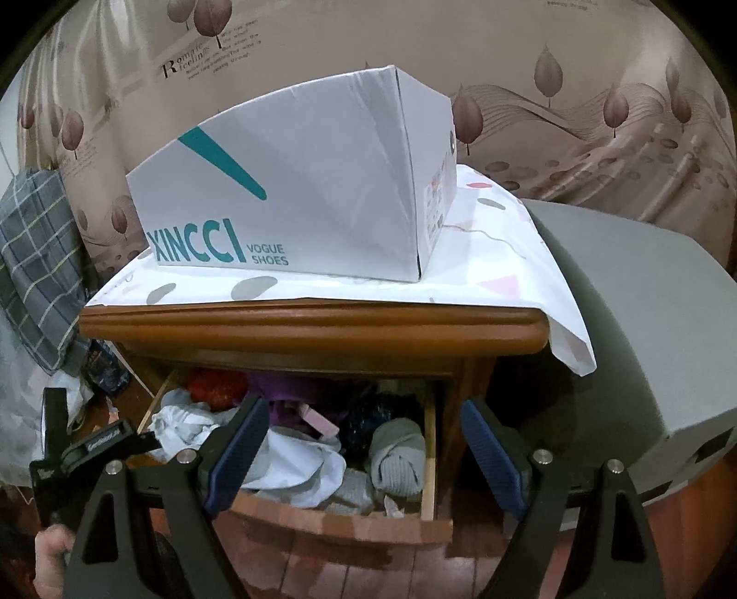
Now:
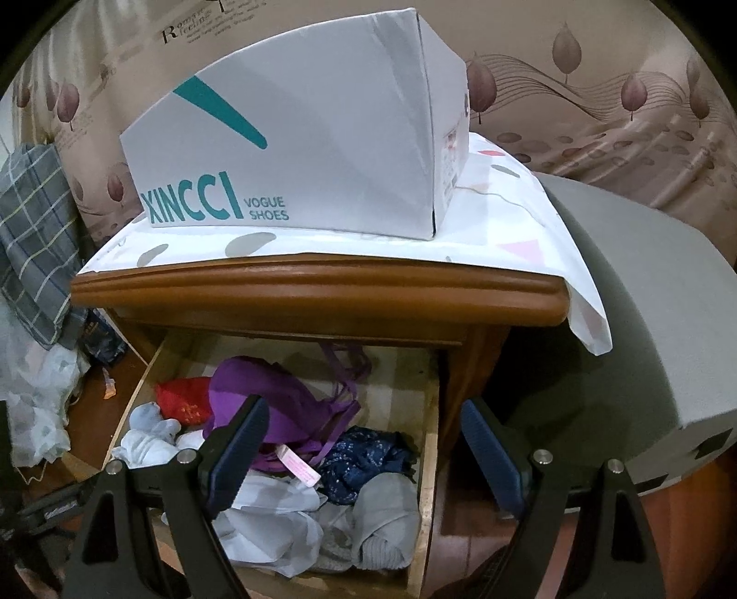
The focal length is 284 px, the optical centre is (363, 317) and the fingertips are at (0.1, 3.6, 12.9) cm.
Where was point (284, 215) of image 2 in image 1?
[284, 261]
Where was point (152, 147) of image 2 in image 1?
[159, 191]
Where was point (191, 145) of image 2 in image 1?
[196, 192]
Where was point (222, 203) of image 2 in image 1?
[226, 247]
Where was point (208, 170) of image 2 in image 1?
[212, 216]
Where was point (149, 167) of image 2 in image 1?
[157, 209]
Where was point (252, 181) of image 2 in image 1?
[254, 229]
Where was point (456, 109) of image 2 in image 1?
[440, 152]
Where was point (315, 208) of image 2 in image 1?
[312, 255]
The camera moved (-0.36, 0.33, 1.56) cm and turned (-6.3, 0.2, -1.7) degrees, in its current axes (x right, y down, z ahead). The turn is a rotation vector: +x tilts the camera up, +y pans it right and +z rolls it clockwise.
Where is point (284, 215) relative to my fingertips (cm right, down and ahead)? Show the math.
In image 1: (284, 261)
Lens distortion: too large to triangulate
Estimated depth ~ 14.7 cm
Right of the camera ~ -4.4 cm
Down from the camera ~ -5.7 cm
Offset = (right, down, depth) - fingertips = (-4.4, -5.7, 14.7) - (0.1, 3.6, 12.9) = (-4.5, -9.3, 1.8) cm
If I closed now, would that point be between the fingertips? no
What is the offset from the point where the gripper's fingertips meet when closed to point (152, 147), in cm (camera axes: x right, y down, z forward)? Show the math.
In image 1: (159, 191)
Lens distortion: too large to triangulate
Estimated depth ~ 14.7 cm
Right of the camera ~ -16.8 cm
Down from the camera ~ -13.6 cm
Offset = (right, down, depth) - fingertips = (-16.8, -13.6, 14.7) - (0.1, 3.6, 12.9) = (-16.9, -17.2, 1.8) cm
If I closed now, would that point be between the fingertips? no
